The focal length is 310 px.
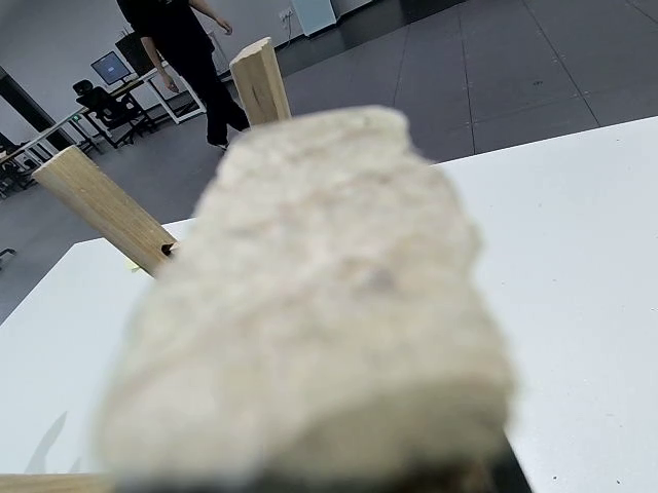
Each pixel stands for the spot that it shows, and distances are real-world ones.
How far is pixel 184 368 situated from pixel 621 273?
312 mm

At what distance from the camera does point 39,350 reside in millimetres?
535

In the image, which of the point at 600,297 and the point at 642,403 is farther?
the point at 600,297

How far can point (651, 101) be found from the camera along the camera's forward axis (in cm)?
121.2

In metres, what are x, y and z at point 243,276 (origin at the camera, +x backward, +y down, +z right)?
(-0.061, 0.002, -0.016)

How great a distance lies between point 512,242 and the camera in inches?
11.72

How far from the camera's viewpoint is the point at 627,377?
0.652 ft

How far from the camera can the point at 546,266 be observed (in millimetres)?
270

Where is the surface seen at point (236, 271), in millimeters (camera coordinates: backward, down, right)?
(-62, 1, -18)

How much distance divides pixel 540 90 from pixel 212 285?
2.02 meters

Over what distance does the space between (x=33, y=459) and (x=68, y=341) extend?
19.8 centimetres

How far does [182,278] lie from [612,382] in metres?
0.27

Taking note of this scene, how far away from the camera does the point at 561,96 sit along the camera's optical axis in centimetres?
144.9

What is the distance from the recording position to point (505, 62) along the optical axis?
1.85 metres

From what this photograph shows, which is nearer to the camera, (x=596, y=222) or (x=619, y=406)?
(x=619, y=406)

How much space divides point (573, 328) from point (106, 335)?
1.923ft

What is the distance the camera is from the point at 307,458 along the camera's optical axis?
0.04m

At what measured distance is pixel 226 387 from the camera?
0.05 m

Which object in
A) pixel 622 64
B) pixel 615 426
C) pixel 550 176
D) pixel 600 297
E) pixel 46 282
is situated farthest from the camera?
pixel 622 64

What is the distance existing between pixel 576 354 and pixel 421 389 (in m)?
0.24

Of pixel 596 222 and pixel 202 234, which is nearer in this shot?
pixel 202 234

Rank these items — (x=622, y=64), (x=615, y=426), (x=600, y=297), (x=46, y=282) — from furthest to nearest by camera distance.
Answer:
(x=622, y=64) → (x=46, y=282) → (x=600, y=297) → (x=615, y=426)

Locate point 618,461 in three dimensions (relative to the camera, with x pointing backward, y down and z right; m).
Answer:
(-0.175, 0.114, 0.167)
